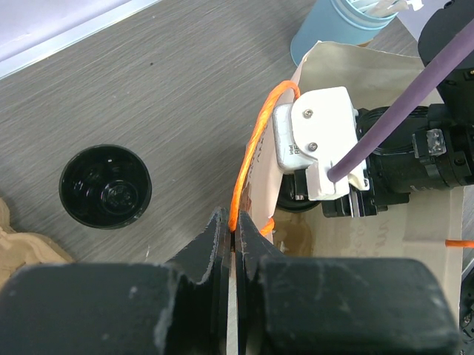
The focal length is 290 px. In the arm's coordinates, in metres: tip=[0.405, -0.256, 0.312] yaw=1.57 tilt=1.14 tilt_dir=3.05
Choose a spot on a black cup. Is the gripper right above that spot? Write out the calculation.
Black cup: at (106, 181)
Spot straight below the gripper: (194, 240)
Error right in the picture ≈ -0.118 m
Error up in the picture ≈ 0.072 m
Picture right, in the arm's axes = (cos(yaw), sin(yaw)) = (cos(1.57), sin(1.57)) = (0.001, 1.000)
Picture up, in the arm's axes = (-sin(yaw), cos(yaw)) = (-1.000, 0.001)
Move = error right × picture right + error up × picture up = -0.118 × (0.001, 1.000) + 0.072 × (-1.000, 0.001) = (-0.072, -0.118) m
New position = tip + move = (0.405, -0.256) + (-0.072, -0.118) = (0.333, -0.374) m
Length of the move = √((-0.072)² + (-0.118)²) = 0.138 m
Lined up (within 0.02 m)? 0.138 ≥ 0.02, so no
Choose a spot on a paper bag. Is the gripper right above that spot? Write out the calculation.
Paper bag: at (412, 229)
Spot straight below the gripper: (194, 240)
Error right in the picture ≈ 0.168 m
Error up in the picture ≈ -0.001 m
Picture right, in the arm's axes = (cos(yaw), sin(yaw)) = (cos(1.57), sin(1.57)) = (0.001, 1.000)
Picture up, in the arm's axes = (-sin(yaw), cos(yaw)) = (-1.000, 0.001)
Move = error right × picture right + error up × picture up = 0.168 × (0.001, 1.000) + (-0.001) × (-1.000, 0.001) = (0.001, 0.168) m
New position = tip + move = (0.405, -0.256) + (0.001, 0.168) = (0.406, -0.088) m
Length of the move = √(0.001² + 0.168²) = 0.168 m
Lined up (within 0.02 m)? 0.168 ≥ 0.02, so no
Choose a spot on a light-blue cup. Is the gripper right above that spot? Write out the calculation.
Light-blue cup: at (333, 20)
Spot straight below the gripper: (194, 240)
Error right in the picture ≈ 0.179 m
Error up in the picture ≈ 0.303 m
Picture right, in the arm's axes = (cos(yaw), sin(yaw)) = (cos(1.57), sin(1.57)) = (0.001, 1.000)
Picture up, in the arm's axes = (-sin(yaw), cos(yaw)) = (-1.000, 0.001)
Move = error right × picture right + error up × picture up = 0.179 × (0.001, 1.000) + 0.303 × (-1.000, 0.001) = (-0.303, 0.179) m
New position = tip + move = (0.405, -0.256) + (-0.303, 0.179) = (0.102, -0.077) m
Length of the move = √((-0.303)² + 0.179²) = 0.352 m
Lined up (within 0.02 m)? 0.352 ≥ 0.02, so no
